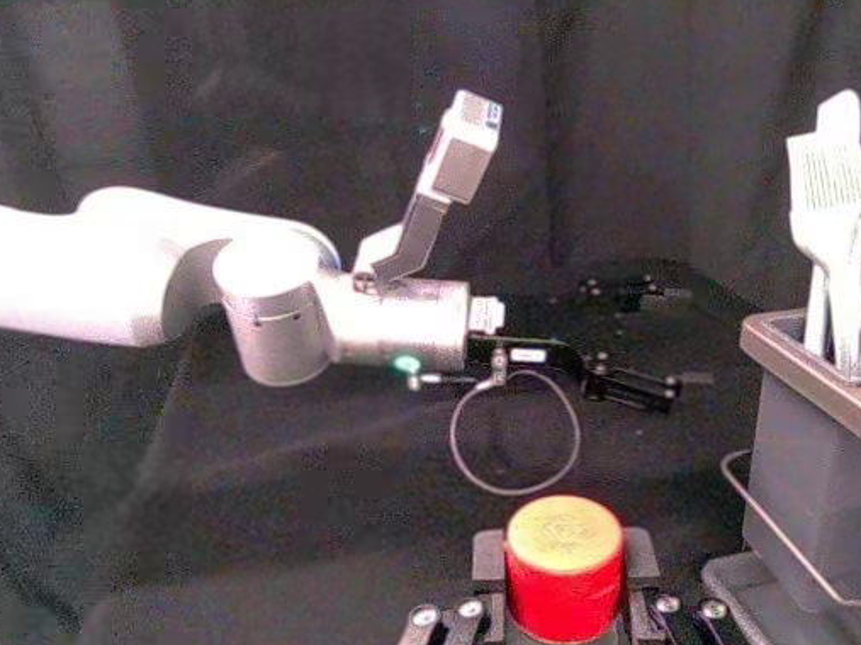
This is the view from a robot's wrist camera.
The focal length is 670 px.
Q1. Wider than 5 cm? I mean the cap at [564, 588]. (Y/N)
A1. N.

